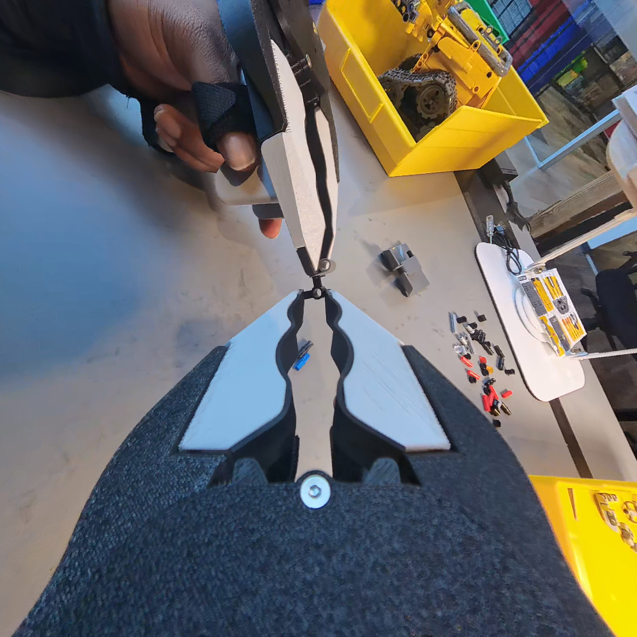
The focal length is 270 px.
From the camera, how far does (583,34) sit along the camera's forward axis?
305.9 centimetres

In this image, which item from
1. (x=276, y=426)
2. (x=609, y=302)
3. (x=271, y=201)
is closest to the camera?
(x=276, y=426)

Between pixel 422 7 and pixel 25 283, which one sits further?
pixel 422 7

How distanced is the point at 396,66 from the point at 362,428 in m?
0.558

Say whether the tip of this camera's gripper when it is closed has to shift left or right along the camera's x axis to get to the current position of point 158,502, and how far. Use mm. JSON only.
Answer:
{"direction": "left", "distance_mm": 32}

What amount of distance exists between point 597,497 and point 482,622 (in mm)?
434

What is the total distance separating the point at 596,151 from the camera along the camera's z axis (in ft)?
14.218

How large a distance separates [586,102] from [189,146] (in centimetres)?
650.8

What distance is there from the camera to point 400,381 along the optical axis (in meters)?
0.081

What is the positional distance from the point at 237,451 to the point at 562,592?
0.205 feet

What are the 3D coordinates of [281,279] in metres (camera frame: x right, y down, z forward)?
(-0.031, -0.032, 0.220)

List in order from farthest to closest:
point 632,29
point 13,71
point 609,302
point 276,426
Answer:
1. point 632,29
2. point 609,302
3. point 13,71
4. point 276,426

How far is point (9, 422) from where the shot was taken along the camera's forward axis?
12.5 centimetres

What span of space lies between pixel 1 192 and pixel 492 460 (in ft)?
0.852

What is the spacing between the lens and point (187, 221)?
199 mm

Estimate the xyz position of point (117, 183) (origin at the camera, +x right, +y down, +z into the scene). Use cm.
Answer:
(-13.8, -9.3, 18.4)

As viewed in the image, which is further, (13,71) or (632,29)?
(632,29)

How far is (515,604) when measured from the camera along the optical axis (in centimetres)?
3.9

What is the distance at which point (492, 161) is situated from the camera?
0.471 metres

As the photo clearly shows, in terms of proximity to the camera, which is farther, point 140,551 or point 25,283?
point 25,283

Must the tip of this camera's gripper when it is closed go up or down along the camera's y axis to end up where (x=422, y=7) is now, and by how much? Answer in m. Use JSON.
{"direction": "up", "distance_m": 0.321}

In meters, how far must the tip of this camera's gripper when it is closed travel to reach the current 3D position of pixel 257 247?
0.094

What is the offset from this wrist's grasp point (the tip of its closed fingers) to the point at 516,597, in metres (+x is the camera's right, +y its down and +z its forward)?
(0.029, 0.056, -0.113)

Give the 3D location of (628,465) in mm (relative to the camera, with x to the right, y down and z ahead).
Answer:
(442, 210, 381)

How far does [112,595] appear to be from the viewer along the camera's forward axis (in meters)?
0.040

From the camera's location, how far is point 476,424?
0.068 m

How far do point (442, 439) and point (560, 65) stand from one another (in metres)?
5.381
